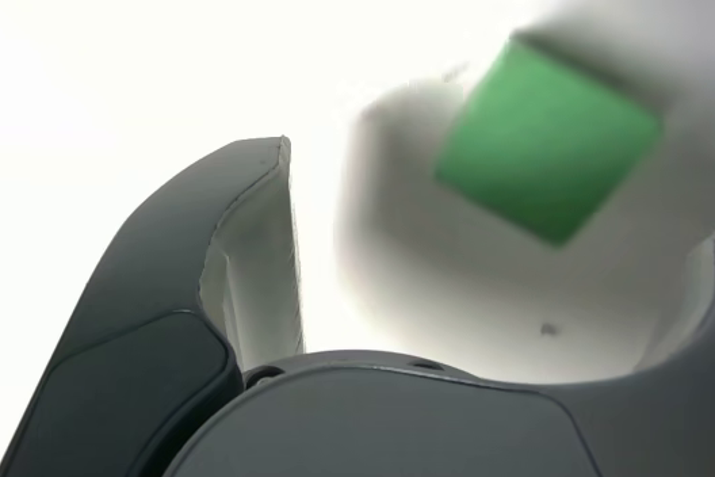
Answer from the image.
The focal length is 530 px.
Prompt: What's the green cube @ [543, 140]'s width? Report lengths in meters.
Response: 0.042 m

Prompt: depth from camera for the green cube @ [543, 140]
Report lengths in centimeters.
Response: 13.3 cm

